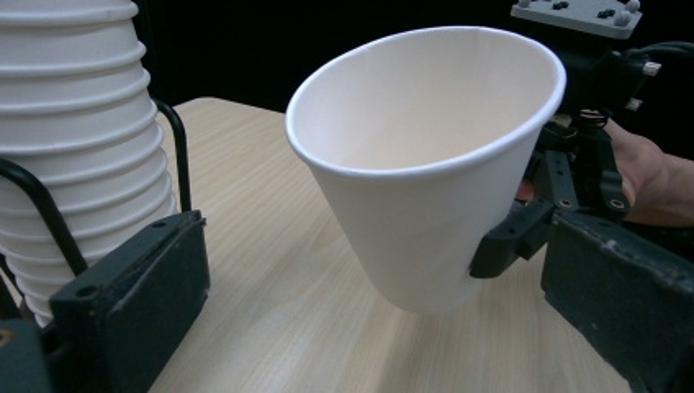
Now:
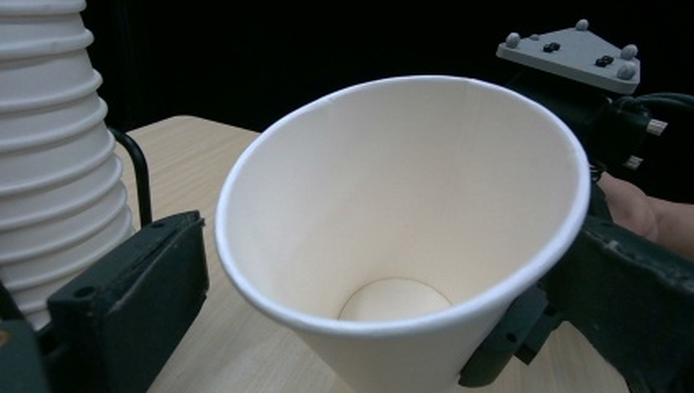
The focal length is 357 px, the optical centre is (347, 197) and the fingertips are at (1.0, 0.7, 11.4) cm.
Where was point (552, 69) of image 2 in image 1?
[558, 22]
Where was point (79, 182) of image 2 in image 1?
[128, 143]
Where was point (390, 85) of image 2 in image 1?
[418, 35]
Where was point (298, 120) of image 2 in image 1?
[342, 65]
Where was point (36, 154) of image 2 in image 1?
[94, 115]
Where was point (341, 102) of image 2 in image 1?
[378, 50]
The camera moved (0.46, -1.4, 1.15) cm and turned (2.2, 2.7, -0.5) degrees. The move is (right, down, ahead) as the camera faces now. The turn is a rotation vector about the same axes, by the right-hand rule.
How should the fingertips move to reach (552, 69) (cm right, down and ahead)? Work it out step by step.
Match in image 1: (558, 22)
Lens distortion: small
Without the rotation = (558, 22) rotated by (-2.2, -2.7, 0.5) degrees = (534, 45)
Disparity in y = 45 - 69 = -24 px
Pixels from centre = 45 - 197 = -152 px
Depth = (focal length * move down - pixels from centre * move ahead) / disparity = (357 * (-1.4) - (-152) * 1.15) / (-24) = (-499.8 - (-174.8)) / (-24) = -325 / (-24) = 13.5 cm
Right of the camera: about 7.9 cm
Down from the camera: about -4.9 cm
Offset = (right, down, depth) - fingertips = (7.9, -4.9, 13.5) - (1.0, 0.7, 11.4) = (6.9, -5.6, 2.1) cm
Between the fingers? no
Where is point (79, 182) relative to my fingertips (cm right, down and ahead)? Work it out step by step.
Match in image 1: (128, 143)
Lens distortion: small
Without the rotation = (128, 143) rotated by (-2.2, -2.7, 0.5) degrees = (106, 153)
Disparity in y = 153 - 182 = -29 px
Pixels from centre = 153 - 197 = -44 px
Depth = (focal length * move down - pixels from centre * move ahead) / disparity = (357 * (-1.4) - (-44) * 1.15) / (-29) = (-499.8 - (-50.6)) / (-29) = -449.2 / (-29) = 15.5 cm
Right of the camera: about -11.8 cm
Down from the camera: about -0.6 cm
Offset = (right, down, depth) - fingertips = (-11.8, -0.6, 15.5) - (1.0, 0.7, 11.4) = (-12.8, -1.3, 4.1) cm
Between the fingers? no
